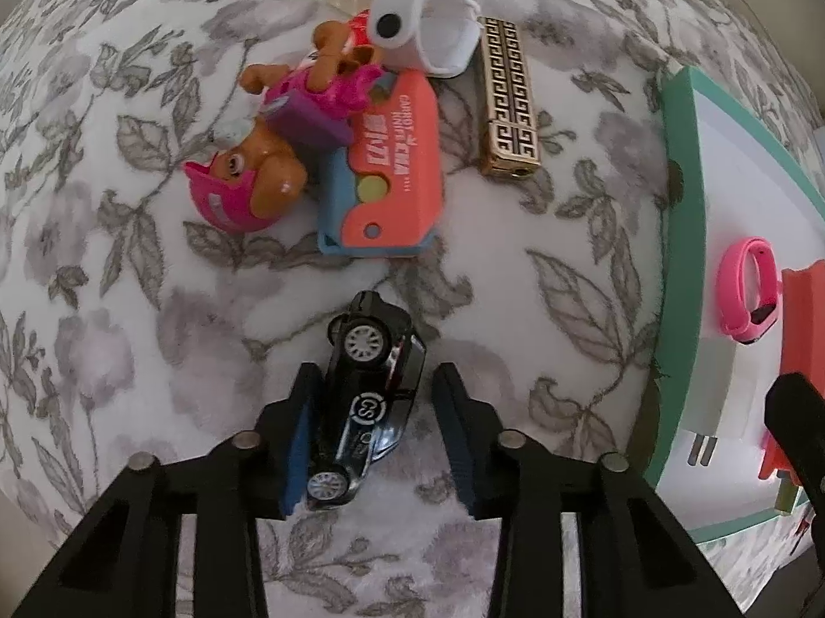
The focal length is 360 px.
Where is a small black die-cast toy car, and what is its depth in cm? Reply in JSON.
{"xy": [366, 392], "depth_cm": 9.8}
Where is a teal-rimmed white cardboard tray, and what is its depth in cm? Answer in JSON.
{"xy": [679, 207], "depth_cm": 11.7}
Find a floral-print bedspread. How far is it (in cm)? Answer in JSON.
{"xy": [84, 244], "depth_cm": 13.9}
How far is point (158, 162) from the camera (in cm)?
14.2
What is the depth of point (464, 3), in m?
0.12
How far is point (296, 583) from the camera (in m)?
0.12
